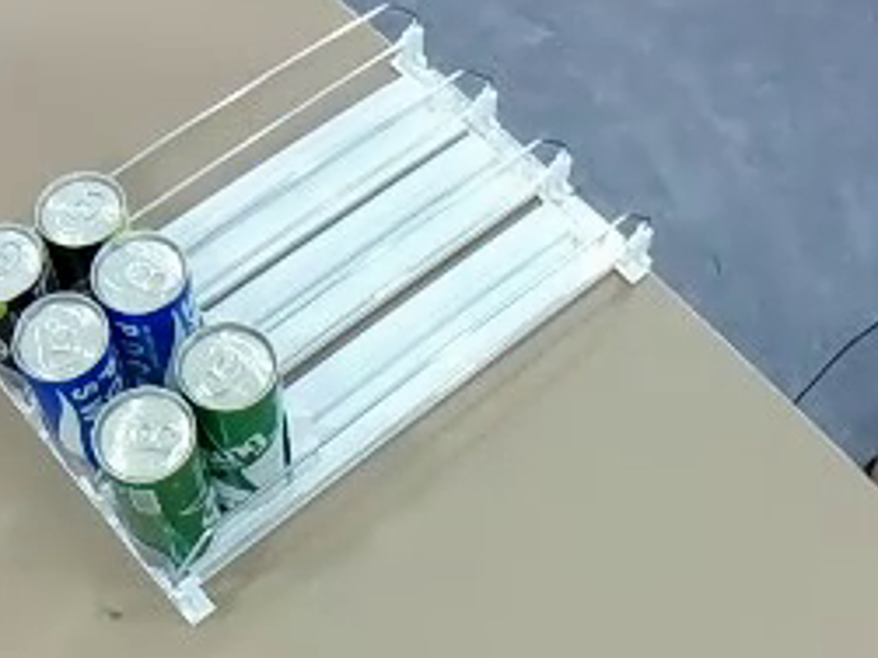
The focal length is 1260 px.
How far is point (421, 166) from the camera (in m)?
0.840
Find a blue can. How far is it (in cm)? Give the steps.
Position in the image: (138, 274)
Endpoints: (111, 321), (190, 293)
Span in the image = √((190 - 111)² + (321 - 293)²) = 84 px
Actual span ≈ 4.4 cm
Depth = focal length × actual span / span in the image = 1260 × 4.4 / 84 = 66.0 cm
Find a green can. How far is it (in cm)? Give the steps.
Position in the image: (145, 432)
Endpoints: (113, 487), (205, 465)
Span in the image = √((205 - 113)² + (487 - 465)²) = 95 px
Actual span ≈ 4.8 cm
Depth = focal length × actual span / span in the image = 1260 × 4.8 / 95 = 63.7 cm
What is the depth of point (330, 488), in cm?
74.9
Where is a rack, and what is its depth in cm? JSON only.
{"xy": [404, 239], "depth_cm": 81.6}
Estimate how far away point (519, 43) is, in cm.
203.7
